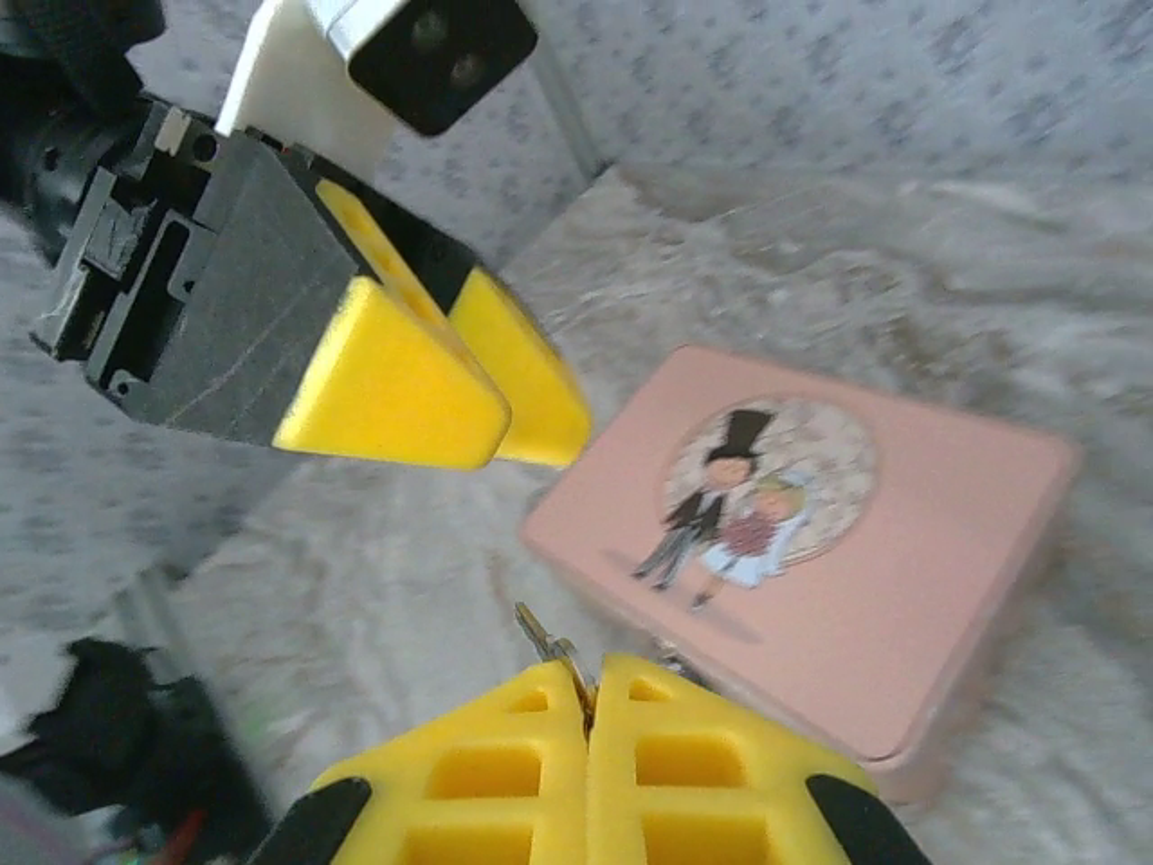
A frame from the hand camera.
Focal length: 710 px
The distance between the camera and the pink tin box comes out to 13 inches.
